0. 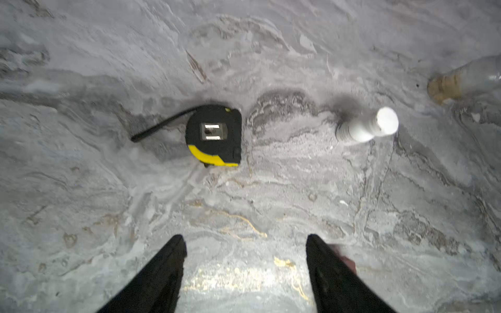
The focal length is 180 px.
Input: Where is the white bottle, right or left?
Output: right
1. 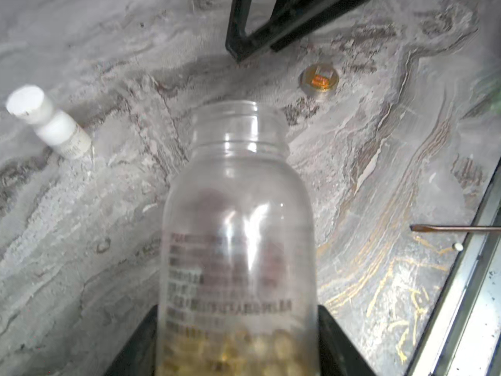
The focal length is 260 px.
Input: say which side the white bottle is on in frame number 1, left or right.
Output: left
